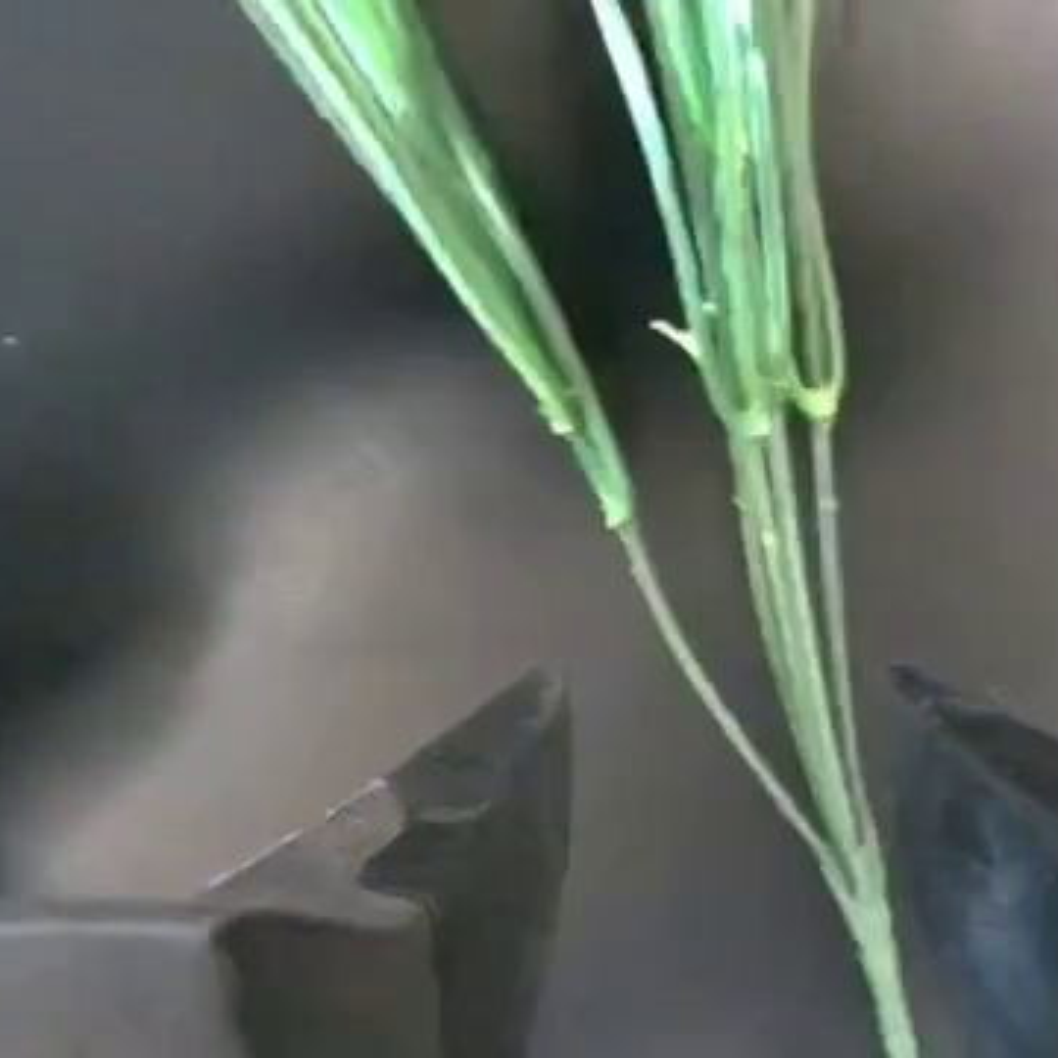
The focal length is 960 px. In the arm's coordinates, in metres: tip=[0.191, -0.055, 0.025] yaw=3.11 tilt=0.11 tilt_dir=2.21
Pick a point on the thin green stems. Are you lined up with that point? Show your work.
Thin green stems: at (756, 559)
Spot straight below the gripper: (695, 575)
Offset right in the image ~ 0.008 m
Offset up in the image ~ 0.004 m
Image right, in the arm's axes = (cos(yaw), sin(yaw)) = (cos(3.11), sin(3.11)) = (-1.000, 0.032)
Image up, in the arm's axes = (-sin(yaw), cos(yaw)) = (-0.032, -1.000)
Move = offset right * image right + offset up * image up = 0.008 * (-1.000, 0.032) + 0.004 * (-0.032, -1.000) = (-0.008, -0.004) m
Target = tip + move = (0.191, -0.055) + (-0.008, -0.004) = (0.183, -0.059) m
Length of the move = sqrt((-0.008)**2 + (-0.004)**2) = 0.009 m
Lined up (within 0.02 m)? 0.009 < 0.02, so yes
